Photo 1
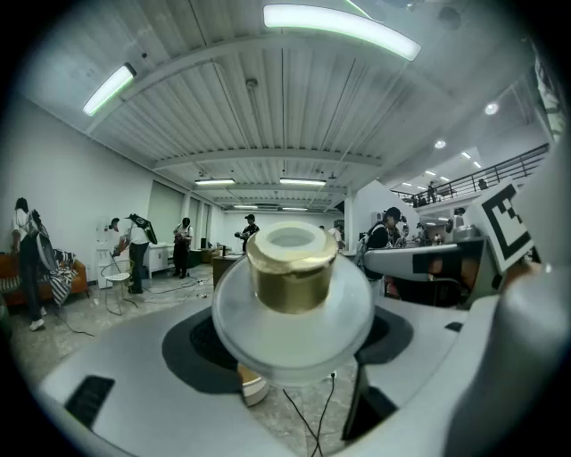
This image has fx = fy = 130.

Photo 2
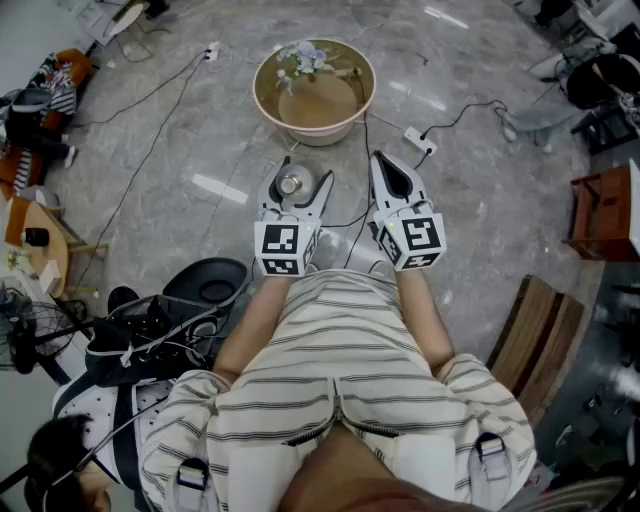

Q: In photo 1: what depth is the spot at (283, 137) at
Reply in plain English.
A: Maybe 205 cm.
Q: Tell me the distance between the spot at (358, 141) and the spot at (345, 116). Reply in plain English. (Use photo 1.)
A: ~65 cm
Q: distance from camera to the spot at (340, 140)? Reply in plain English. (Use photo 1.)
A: Its depth is about 203 cm.
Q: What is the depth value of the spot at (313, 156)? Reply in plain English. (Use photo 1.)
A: 235 cm or so.
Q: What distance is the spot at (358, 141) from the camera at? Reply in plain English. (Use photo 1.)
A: Approximately 198 cm.
